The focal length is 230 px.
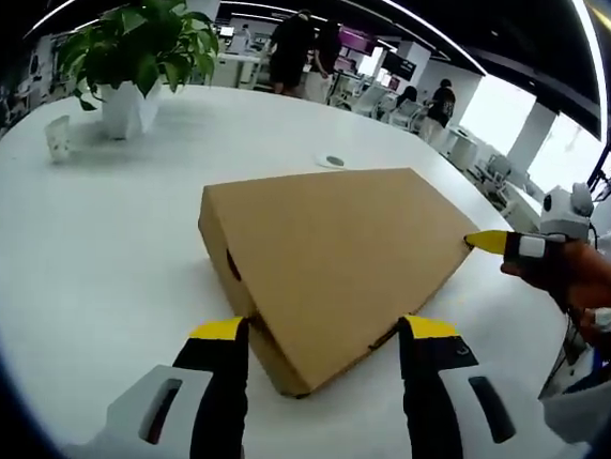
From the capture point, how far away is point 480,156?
3.750m

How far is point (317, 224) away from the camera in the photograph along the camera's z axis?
157mm

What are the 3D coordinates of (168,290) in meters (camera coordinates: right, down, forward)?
(-0.132, 0.059, 0.183)

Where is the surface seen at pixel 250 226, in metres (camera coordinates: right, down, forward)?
(-0.035, -0.002, 0.141)

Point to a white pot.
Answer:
(131, 112)

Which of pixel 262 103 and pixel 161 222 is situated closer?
pixel 161 222

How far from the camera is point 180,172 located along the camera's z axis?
0.310 meters

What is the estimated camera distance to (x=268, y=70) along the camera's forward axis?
7.521 ft

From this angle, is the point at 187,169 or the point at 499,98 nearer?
the point at 187,169

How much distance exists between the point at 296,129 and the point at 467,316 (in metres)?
0.558

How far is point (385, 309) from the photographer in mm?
122

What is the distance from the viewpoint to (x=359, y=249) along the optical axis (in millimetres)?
151

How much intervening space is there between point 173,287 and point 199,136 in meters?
0.343

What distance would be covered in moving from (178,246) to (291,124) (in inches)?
18.94

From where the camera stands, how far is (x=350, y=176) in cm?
22.0

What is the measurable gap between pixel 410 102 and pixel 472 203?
2.912 m

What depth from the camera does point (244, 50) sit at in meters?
3.749

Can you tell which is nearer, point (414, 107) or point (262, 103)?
point (262, 103)
